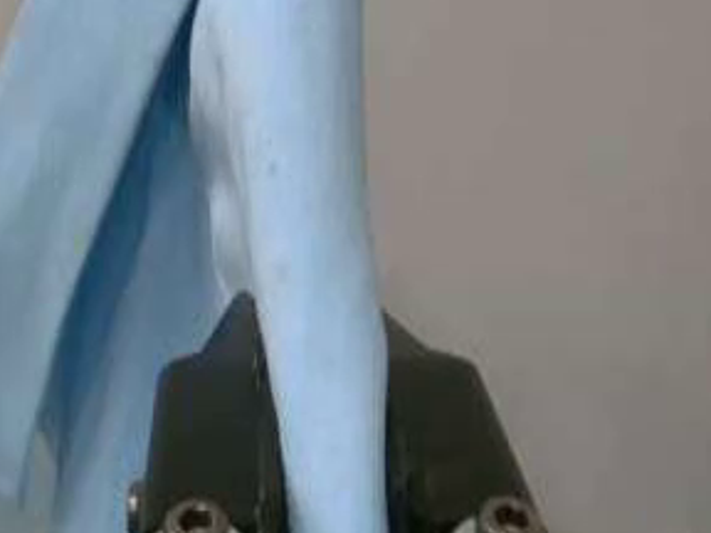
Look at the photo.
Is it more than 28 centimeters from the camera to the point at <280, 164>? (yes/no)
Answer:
No
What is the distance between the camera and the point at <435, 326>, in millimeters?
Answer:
693
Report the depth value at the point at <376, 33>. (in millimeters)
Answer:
651
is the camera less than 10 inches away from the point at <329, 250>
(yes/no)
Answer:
Yes
